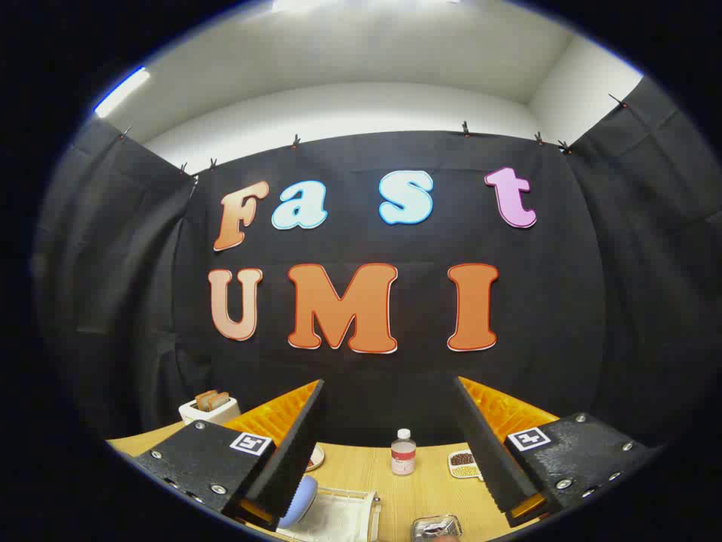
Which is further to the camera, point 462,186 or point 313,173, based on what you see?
point 313,173

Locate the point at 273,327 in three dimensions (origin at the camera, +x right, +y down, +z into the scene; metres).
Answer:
(-0.280, 0.198, 0.727)

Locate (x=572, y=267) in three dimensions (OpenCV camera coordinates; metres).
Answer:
(0.682, -0.022, 0.583)

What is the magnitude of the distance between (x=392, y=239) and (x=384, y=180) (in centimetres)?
24.6

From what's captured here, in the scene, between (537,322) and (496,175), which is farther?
(496,175)

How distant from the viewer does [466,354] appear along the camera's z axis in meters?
0.60

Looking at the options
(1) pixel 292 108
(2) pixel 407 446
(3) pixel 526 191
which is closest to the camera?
(2) pixel 407 446

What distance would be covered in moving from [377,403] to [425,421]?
160mm

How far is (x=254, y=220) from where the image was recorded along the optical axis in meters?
0.83

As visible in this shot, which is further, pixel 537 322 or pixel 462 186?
pixel 462 186

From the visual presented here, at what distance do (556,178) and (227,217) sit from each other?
1.29 metres

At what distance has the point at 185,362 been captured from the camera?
0.76 m

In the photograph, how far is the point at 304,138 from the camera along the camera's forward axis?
940mm

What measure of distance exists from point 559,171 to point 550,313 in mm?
649

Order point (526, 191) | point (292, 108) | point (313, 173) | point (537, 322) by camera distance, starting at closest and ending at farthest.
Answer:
point (537, 322)
point (526, 191)
point (313, 173)
point (292, 108)

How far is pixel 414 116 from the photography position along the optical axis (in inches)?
34.69

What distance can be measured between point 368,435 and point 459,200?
0.89 meters

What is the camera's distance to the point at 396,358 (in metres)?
0.64

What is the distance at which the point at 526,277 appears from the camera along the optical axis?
2.011ft

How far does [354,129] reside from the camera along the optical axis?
0.91m

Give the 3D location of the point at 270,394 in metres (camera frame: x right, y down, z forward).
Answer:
(-0.315, 0.464, 0.685)

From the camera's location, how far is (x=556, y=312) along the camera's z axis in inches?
22.34

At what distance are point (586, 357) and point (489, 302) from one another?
0.45 metres
